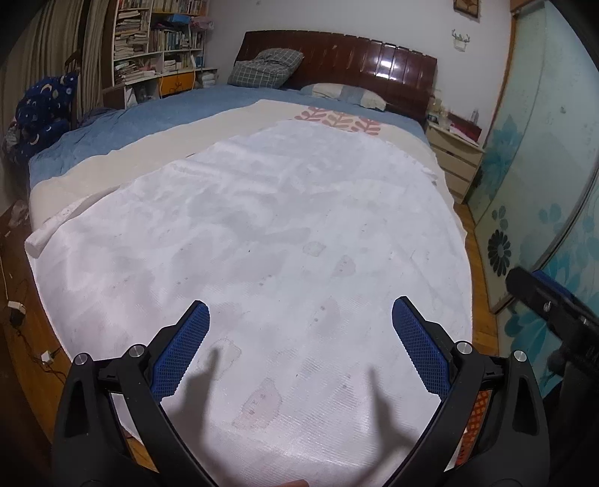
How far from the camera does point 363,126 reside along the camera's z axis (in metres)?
0.83

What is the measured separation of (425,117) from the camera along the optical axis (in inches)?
57.44

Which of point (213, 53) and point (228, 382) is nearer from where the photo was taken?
point (228, 382)

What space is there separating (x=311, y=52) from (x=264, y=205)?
79.90 inches

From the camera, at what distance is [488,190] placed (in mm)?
1242

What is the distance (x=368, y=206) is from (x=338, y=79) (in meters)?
1.80

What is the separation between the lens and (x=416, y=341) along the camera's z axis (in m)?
0.08

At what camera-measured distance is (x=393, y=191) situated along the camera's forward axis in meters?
0.38

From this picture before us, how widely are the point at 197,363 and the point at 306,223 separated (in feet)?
0.64

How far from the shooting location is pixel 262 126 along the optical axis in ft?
2.21

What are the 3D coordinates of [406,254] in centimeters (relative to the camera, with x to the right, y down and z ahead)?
(12.9, 1.4, 25.8)

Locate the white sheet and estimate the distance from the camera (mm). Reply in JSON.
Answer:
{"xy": [281, 232], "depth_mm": 255}

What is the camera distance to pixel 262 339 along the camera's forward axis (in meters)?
0.15

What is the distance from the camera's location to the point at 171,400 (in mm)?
104

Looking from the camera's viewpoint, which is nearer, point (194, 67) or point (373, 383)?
point (373, 383)

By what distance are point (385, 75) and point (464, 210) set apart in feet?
4.16

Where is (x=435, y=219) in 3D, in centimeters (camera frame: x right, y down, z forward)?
(22.6, -3.7, 33.7)

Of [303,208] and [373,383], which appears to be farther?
[303,208]
